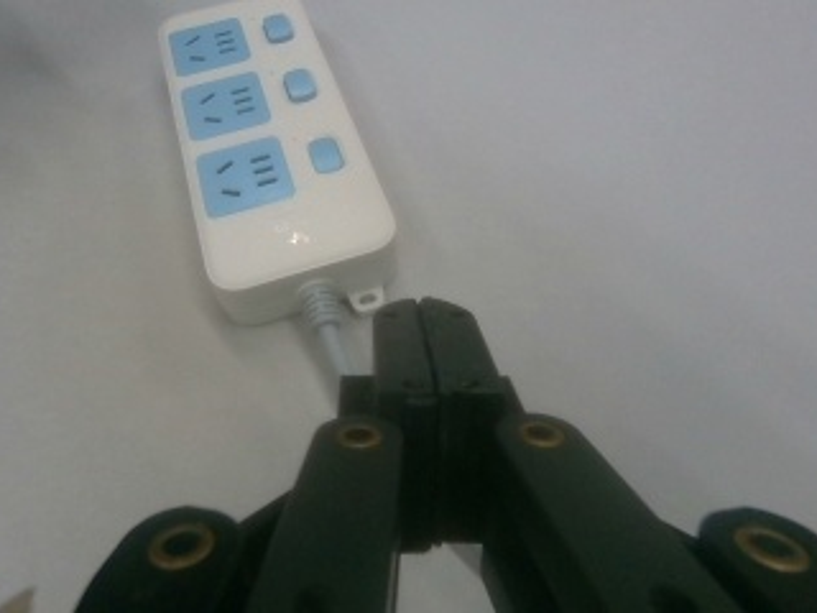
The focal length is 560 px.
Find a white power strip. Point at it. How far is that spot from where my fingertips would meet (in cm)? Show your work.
Where the fingertips would meet: pixel (413, 338), depth: about 11.2 cm
White power strip: pixel (292, 215), depth: about 20.5 cm
Forward = object depth - fingertip depth = 20.5 - 11.2 = 9.3 cm
Right of the fingertips: about -3.7 cm
Down from the fingertips: about -4.0 cm
Straight-line distance = sqrt(forward^2 + right^2 + down^2) = sqrt(9.3^2 + (-3.7)^2 + (-4.0)^2) = 10.8 cm
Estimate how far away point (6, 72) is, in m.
0.296
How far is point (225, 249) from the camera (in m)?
0.200
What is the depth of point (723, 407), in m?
0.195
